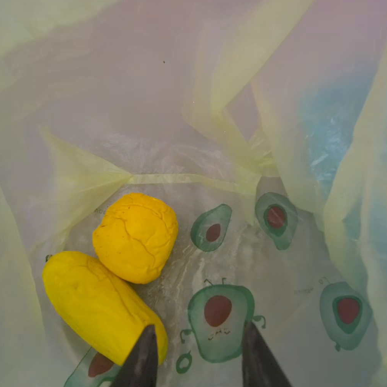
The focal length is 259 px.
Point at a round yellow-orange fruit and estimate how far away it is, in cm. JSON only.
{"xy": [136, 237], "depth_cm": 20.7}
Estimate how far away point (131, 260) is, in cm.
20.5
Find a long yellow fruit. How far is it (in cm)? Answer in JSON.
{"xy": [98, 304], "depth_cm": 19.3}
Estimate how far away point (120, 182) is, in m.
0.293
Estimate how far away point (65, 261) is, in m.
0.209
